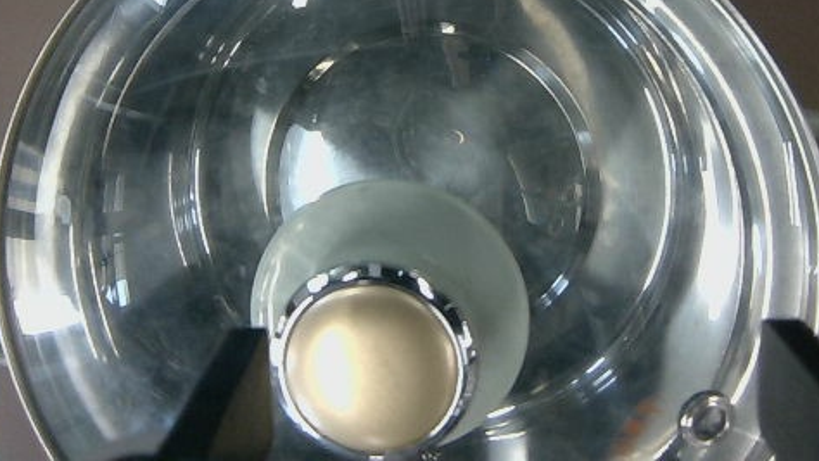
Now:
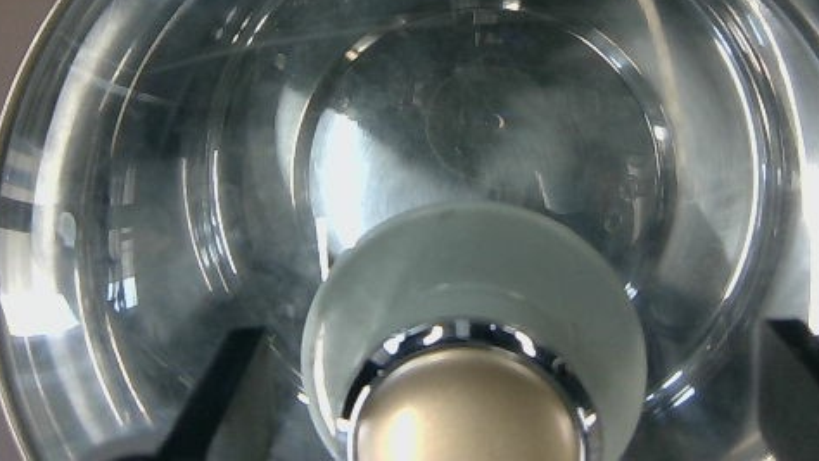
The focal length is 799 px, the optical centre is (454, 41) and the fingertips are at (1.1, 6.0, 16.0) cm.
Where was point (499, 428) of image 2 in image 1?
[396, 348]
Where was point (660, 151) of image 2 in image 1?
[586, 160]
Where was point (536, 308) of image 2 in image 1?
[437, 262]
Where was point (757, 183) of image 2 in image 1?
[669, 190]
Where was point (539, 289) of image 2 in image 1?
[441, 248]
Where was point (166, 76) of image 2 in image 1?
[151, 94]
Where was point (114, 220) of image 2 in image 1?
[107, 225]
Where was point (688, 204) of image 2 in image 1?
[611, 207]
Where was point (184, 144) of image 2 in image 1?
[168, 155]
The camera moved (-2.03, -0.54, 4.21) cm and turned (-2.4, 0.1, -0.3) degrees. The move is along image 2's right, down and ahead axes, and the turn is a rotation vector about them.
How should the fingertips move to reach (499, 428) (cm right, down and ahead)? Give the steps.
Match in image 1: (396, 348)
Lens distortion: small
Corrected for the turn = (396, 348) rotated by (2.4, -0.1, 0.3) degrees = (394, 310)
Shift in y = 310 - 428 = -118 px
Pixels from centre = 310 - 41 = 269 px
Depth = (focal length * move down - pixels from centre * move ahead) / shift = (799 * (-0.54) - 269 * 4.21) / (-118) = (-431.46 - 1132.49) / (-118) = -1563.95 / (-118) = 13.3 cm
Right of the camera = (x - centre x) * depth / focal length = (499 - 454) * 13.3 / 799 = 0.7 cm
Down from the camera = (y - centre y) * depth / focal length = (428 - 41) * 13.3 / 799 = 6.4 cm
From the fingertips = (right, down, depth) - fingertips = (0.7, 6.4, 13.3) - (1.1, 6.0, 16.0) = (-0.4, 0.4, -2.7) cm
Is that point where the fingertips would close? maybe
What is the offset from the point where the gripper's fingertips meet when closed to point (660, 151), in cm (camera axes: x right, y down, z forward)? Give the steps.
Match in image 1: (586, 160)
Lens distortion: small
Corrected for the turn = (586, 160) rotated by (2.4, -0.1, 0.3) degrees = (583, 127)
Shift in x = 583 - 660 = -77 px
Pixels from centre = 583 - 454 = 129 px
Depth = (focal length * move right - pixels from centre * move ahead) / shift = (799 * (-2.03) - 129 * 4.21) / (-77) = (-1621.97 - 543.09) / (-77) = -2165.06 / (-77) = 28.1 cm
Right of the camera = (x - centre x) * depth / focal length = (660 - 454) * 28.1 / 799 = 7.2 cm
Down from the camera = (y - centre y) * depth / focal length = (151 - 41) * 28.1 / 799 = 3.9 cm
From the fingertips = (right, down, depth) - fingertips = (7.2, 3.9, 28.1) - (1.1, 6.0, 16.0) = (6.1, -2.1, 12.1) cm
Is that point where the fingertips would close? no
